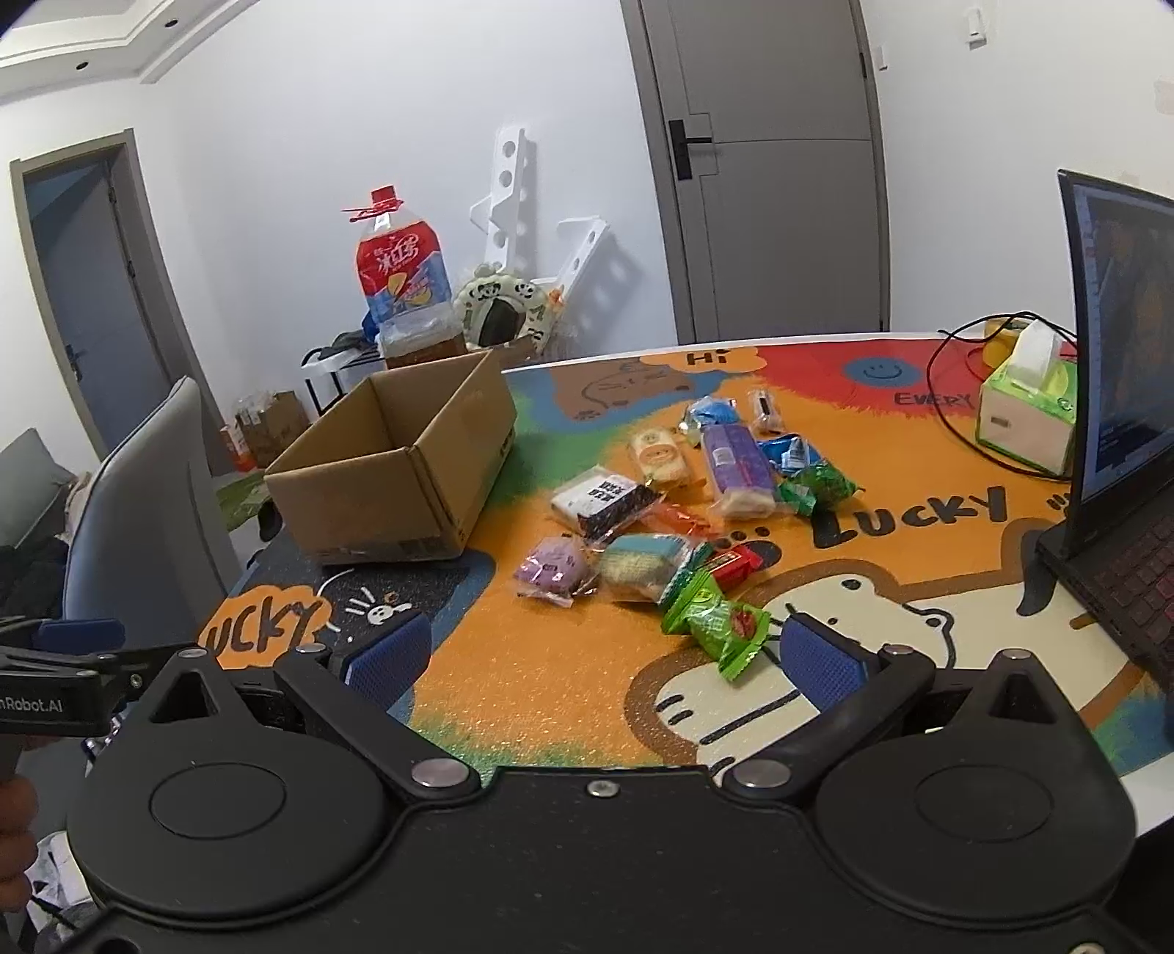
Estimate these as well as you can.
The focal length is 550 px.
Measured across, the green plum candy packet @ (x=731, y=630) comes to 4.0 centimetres.
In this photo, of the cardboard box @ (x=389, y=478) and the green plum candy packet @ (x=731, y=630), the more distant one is the cardboard box.
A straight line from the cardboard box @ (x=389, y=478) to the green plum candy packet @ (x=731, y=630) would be 24.9 centimetres long.
